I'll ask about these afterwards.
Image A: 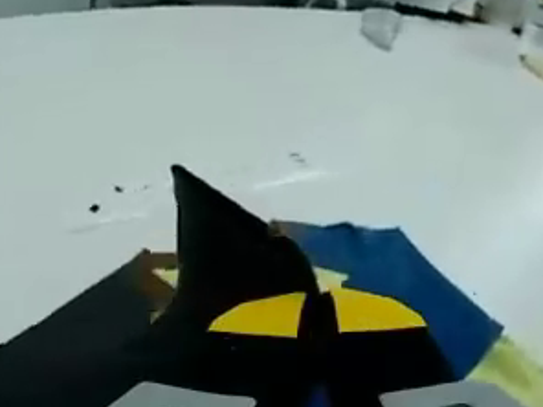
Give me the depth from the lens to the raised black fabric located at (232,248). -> 5.6 in
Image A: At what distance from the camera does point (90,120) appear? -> 16.8 in
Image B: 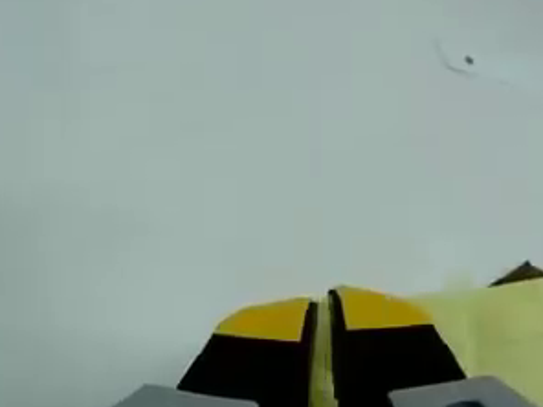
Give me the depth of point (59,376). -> 4.7 in
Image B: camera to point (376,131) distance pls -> 9.1 in
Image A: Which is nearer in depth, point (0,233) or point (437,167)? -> point (0,233)
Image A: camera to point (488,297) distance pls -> 12.6 in
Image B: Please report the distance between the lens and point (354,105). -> 9.4 in
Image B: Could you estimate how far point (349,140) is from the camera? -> 8.7 in
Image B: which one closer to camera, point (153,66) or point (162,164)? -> point (162,164)
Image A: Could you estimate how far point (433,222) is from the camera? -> 15.5 in
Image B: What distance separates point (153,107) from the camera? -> 7.9 in
